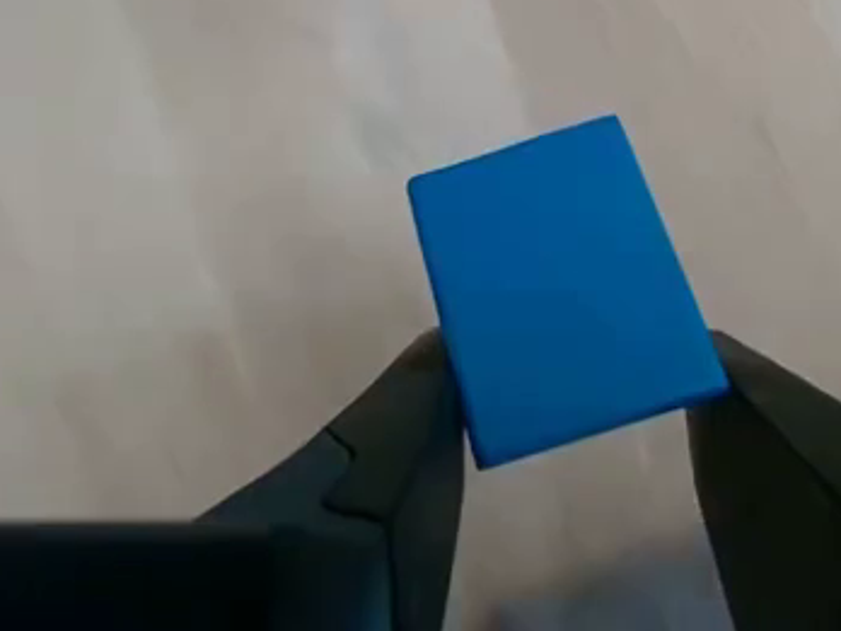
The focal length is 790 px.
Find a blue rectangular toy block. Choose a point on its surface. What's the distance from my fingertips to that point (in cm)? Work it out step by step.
Where the fingertips would meet: pixel (582, 362), depth ≈ 10.9 cm
Blue rectangular toy block: pixel (564, 286), depth ≈ 9.0 cm
Forward = object depth − fingertip depth = 9.0 − 10.9 = -1.9 cm
Right of the fingertips ≈ -0.4 cm
Down from the fingertips ≈ -1.2 cm
Straight-line distance = √(forward² + right² + down²) = √((-1.9)² + (-0.4)² + (-1.2)²) = 2.3 cm
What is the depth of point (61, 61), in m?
0.203
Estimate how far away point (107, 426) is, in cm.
19.9
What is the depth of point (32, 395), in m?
0.197
